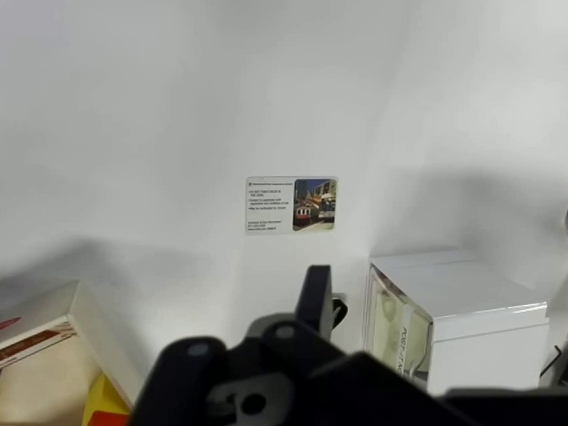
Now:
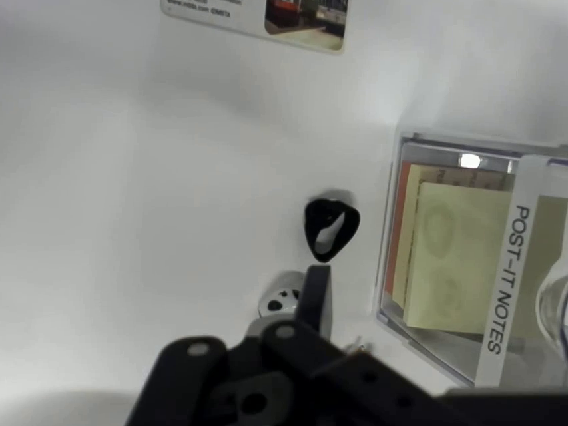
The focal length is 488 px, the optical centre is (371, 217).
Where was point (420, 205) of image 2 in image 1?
[376, 307]
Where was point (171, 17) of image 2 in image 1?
[248, 235]
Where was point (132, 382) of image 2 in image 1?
hidden
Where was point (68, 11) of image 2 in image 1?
[207, 244]
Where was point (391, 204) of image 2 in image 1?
[368, 297]
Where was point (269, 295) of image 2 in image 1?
hidden
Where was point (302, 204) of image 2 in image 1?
hidden
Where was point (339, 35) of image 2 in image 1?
[331, 222]
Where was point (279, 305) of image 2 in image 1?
hidden
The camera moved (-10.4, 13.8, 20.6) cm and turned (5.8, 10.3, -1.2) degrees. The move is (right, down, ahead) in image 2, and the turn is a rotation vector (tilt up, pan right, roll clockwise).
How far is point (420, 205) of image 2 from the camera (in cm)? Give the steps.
Match in image 1: (376, 307)
Lens distortion: small
Corrected for the turn = (376, 307) rotated by (-5.8, -10.3, 1.2) degrees = (284, 360)
Shift in y = 360 - 205 = 155 px
Pixels from centre = 360 - 217 = 143 px
Depth = (focal length * move down - pixels from centre * move ahead) / shift = (488 * 13.8 - 143 * 20.6) / 155 = (6734.4 - 2945.8) / 155 = 3788.6 / 155 = 24.4 cm
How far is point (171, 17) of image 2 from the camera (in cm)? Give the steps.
Match in image 1: (248, 235)
Lens distortion: small
Corrected for the turn = (248, 235) rotated by (-5.8, -10.3, 1.2) degrees = (147, 284)
Shift in y = 284 - 17 = 267 px
Pixels from centre = 284 - 217 = 67 px
Depth = (focal length * move down - pixels from centre * move ahead) / shift = (488 * 13.8 - 67 * 20.6) / 267 = (6734.4 - 1380.2) / 267 = 5354.2 / 267 = 20.1 cm
